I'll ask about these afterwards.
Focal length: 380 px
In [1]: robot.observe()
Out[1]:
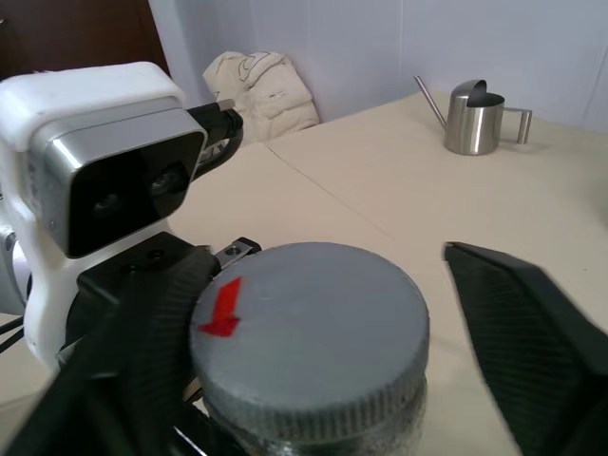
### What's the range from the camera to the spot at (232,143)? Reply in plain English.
The depth is 153 millimeters.

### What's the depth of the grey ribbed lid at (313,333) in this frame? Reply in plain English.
I'd estimate 70 millimeters.

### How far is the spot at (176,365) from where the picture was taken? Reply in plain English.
71 millimeters.

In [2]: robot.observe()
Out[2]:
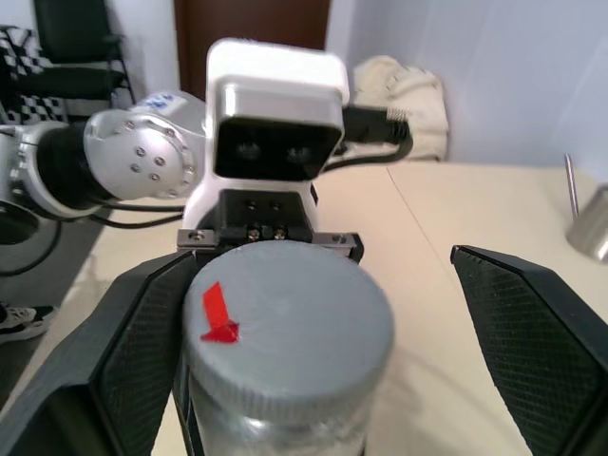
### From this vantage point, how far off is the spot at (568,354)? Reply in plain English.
Roughly 62 millimeters from the viewpoint.

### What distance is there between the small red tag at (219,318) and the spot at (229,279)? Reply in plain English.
I'd say 11 millimeters.

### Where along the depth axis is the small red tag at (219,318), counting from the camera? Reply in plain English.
Close to 77 millimeters.

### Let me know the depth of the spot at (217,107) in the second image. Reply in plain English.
It's about 111 millimeters away.

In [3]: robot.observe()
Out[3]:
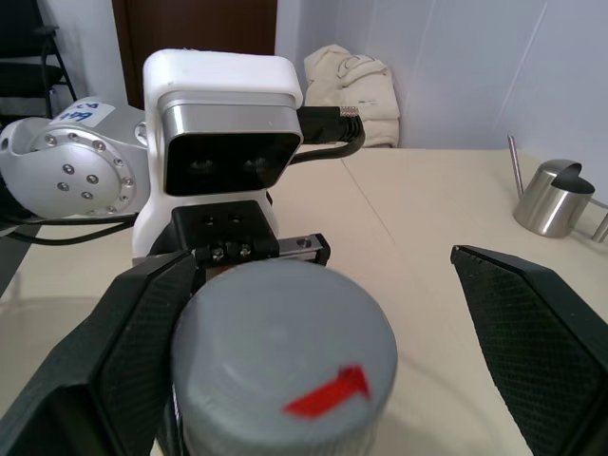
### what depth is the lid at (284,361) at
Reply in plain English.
The depth is 69 millimeters.

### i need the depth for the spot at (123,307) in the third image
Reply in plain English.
The spot at (123,307) in the third image sits about 65 millimeters away.

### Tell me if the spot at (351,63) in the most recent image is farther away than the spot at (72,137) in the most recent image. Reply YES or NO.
YES

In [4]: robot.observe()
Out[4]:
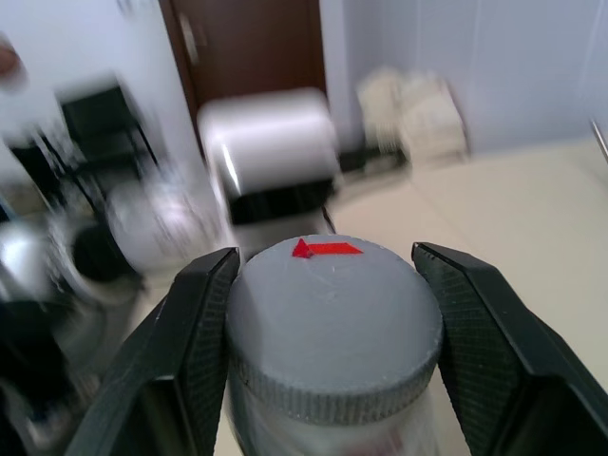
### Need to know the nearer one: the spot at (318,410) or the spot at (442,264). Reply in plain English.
The spot at (318,410), it seems.

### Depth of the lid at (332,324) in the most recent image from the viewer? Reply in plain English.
It's roughly 75 millimeters from the lens.

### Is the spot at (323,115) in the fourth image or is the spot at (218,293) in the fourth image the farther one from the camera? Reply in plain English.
My answer is the spot at (323,115) in the fourth image.

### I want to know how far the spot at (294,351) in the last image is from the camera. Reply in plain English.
Around 71 millimeters.

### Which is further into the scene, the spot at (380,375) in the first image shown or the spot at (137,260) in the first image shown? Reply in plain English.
Probably the spot at (137,260) in the first image shown.

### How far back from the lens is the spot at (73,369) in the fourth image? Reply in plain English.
Close to 275 millimeters.

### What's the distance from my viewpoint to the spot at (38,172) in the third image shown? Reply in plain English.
Around 190 millimeters.

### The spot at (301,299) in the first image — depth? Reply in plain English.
The depth is 76 millimeters.

